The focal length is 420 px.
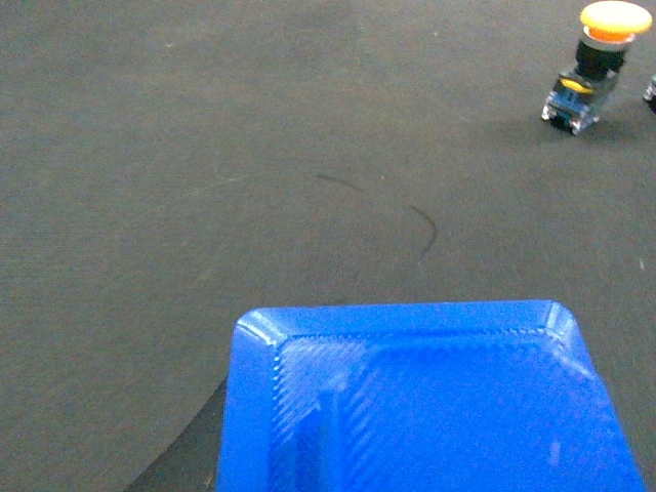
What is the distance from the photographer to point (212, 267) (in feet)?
0.832

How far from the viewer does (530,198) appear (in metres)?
0.281

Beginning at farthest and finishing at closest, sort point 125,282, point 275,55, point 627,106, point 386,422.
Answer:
point 275,55, point 627,106, point 125,282, point 386,422

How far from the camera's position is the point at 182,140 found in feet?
1.136

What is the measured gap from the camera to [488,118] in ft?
1.141

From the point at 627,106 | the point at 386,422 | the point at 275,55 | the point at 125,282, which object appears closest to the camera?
the point at 386,422

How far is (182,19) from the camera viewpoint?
1.712ft

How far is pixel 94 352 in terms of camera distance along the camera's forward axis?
219 mm

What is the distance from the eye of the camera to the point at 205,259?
0.845ft

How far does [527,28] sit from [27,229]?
0.530m

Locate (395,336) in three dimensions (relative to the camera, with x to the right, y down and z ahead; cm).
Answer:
(1.1, 1.5, 7.9)

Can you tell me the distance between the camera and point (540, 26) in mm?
478

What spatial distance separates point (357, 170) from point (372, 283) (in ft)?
0.348

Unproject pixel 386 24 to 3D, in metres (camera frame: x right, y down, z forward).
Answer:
(0.060, -0.276, 0.490)

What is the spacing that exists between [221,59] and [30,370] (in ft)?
1.174

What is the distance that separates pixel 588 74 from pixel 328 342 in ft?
1.085

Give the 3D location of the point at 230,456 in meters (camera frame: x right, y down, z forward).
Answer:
(-0.017, 0.032, 0.065)

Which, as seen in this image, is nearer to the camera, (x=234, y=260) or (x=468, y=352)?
(x=468, y=352)

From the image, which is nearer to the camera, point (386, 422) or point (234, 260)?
point (386, 422)

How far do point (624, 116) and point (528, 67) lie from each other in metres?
0.111

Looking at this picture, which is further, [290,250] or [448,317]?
[290,250]

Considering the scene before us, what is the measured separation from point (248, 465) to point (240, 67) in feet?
1.452

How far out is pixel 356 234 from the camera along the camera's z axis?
0.266 metres
